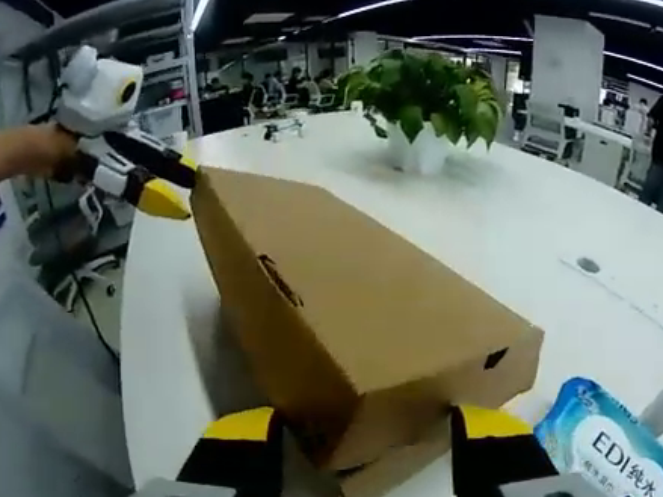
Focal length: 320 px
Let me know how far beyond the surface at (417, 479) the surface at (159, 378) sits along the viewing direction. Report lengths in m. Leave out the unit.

0.09

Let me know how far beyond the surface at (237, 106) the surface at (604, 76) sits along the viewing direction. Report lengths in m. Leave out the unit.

0.70

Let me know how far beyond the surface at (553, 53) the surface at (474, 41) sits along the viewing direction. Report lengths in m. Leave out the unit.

1.31

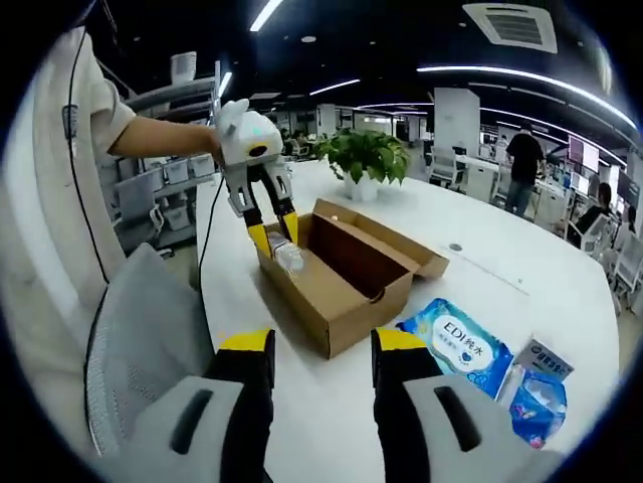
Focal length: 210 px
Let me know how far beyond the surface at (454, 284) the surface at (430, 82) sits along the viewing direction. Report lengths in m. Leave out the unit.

3.44

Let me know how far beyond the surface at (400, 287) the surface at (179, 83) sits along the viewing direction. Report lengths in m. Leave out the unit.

1.09

